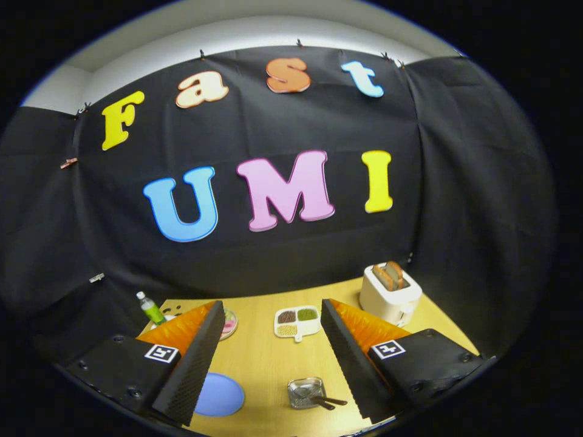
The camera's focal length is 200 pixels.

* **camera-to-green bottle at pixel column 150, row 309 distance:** 21 inches.
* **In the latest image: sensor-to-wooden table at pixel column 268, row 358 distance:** 17 inches.
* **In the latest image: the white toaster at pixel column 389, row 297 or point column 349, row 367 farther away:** The white toaster at pixel column 389, row 297.
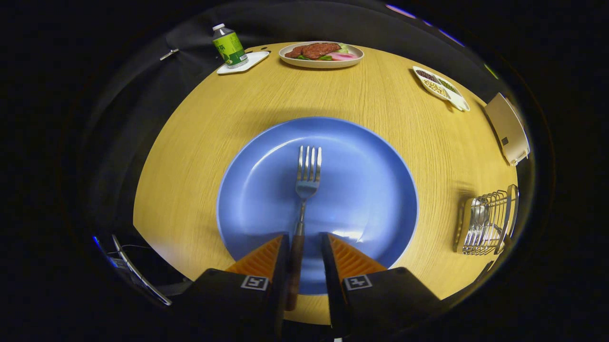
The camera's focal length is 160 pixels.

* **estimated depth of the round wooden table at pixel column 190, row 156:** 8 inches.
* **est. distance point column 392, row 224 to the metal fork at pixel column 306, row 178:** 4 inches.
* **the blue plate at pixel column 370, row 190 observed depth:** 6 inches.
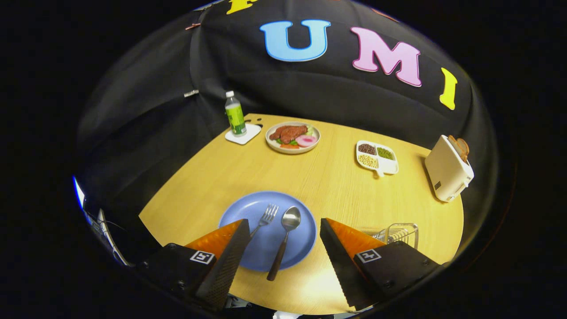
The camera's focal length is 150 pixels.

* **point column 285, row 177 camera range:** 16 inches.
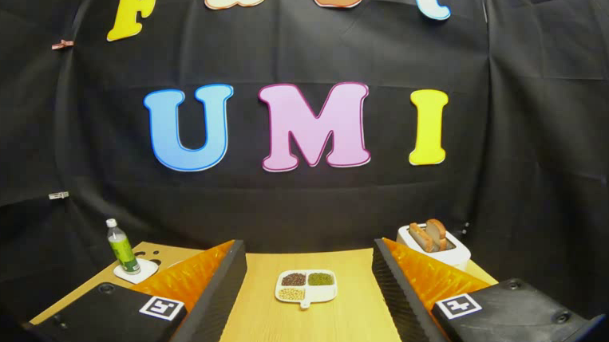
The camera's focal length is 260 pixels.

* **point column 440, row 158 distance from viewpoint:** 32 inches.
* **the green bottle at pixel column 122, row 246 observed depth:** 24 inches.
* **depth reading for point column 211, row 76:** 29 inches.
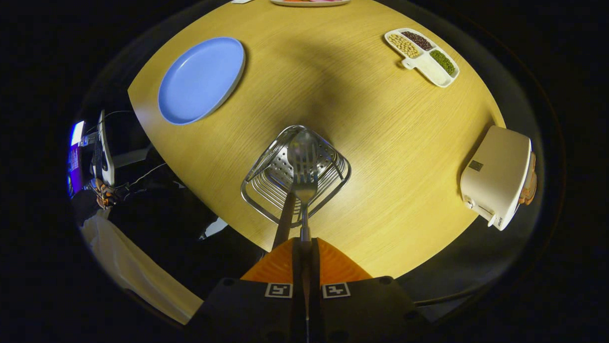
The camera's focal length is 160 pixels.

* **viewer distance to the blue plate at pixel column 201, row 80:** 8 inches.
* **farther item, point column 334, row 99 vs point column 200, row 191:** Point column 200, row 191.
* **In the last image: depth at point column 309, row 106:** 9 inches.
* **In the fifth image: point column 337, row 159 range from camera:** 9 inches.
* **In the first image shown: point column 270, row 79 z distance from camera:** 24 inches.
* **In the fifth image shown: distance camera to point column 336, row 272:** 3 inches.
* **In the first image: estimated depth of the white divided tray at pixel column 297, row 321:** 23 inches.
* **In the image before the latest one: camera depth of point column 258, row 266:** 30 inches.
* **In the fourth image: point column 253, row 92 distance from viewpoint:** 30 inches.
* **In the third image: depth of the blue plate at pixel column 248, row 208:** 12 inches.
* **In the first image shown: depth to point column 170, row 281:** 31 inches.
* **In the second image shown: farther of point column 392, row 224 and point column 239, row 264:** Point column 392, row 224.
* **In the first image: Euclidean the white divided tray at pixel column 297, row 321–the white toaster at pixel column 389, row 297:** 13 inches.
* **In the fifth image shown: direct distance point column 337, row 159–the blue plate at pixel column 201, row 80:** 12 inches.
